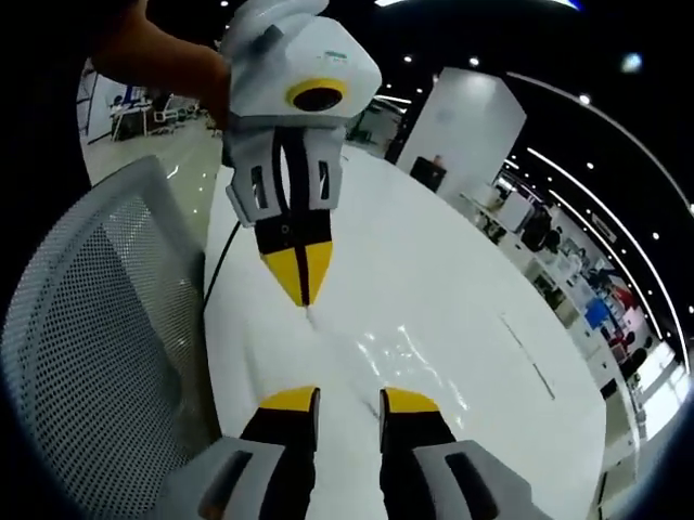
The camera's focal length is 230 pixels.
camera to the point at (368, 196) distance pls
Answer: Approximately 69.8 cm.
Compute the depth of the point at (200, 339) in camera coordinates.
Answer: Approximately 20.2 cm.
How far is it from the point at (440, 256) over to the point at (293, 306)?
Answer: Approximately 44.4 cm.
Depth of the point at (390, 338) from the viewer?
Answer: Approximately 29.6 cm.
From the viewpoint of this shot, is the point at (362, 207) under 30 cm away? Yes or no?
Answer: No.
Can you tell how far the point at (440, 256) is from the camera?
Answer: Approximately 57.5 cm.
